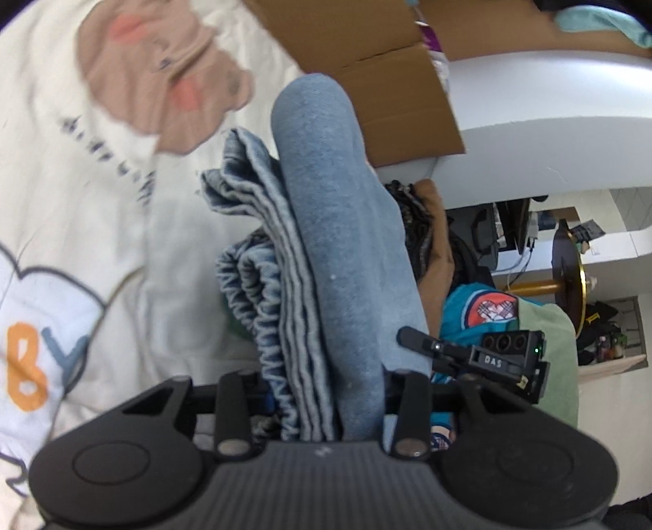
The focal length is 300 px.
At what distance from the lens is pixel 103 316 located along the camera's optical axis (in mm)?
130

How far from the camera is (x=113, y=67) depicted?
123mm

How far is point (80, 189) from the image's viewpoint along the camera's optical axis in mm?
118

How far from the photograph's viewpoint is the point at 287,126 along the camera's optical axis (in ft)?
0.295

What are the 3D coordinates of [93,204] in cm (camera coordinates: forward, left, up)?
(12.7, 13.0, 4.4)

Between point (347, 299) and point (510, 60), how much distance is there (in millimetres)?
797

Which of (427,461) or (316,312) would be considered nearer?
(427,461)

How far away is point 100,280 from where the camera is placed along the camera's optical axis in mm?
130

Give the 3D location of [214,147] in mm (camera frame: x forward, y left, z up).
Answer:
(218, 91, 112)

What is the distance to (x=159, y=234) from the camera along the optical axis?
6.72 inches

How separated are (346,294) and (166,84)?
0.218m

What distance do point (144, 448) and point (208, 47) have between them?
314 millimetres

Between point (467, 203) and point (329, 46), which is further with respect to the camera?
point (467, 203)

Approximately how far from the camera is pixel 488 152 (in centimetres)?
49.2

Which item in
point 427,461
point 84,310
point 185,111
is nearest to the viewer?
point 427,461

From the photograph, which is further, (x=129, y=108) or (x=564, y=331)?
(x=564, y=331)

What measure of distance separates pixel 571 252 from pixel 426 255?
1.013m

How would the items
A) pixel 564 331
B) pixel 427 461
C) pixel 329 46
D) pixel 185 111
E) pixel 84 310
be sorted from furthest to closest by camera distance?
pixel 564 331 > pixel 329 46 > pixel 185 111 > pixel 84 310 > pixel 427 461

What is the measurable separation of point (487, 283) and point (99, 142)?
0.776m

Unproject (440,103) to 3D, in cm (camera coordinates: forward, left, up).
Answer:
(38.0, -18.2, 27.9)

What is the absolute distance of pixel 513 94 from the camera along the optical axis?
420 mm

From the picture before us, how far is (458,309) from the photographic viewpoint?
23.71 inches

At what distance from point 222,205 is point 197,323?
10.8cm
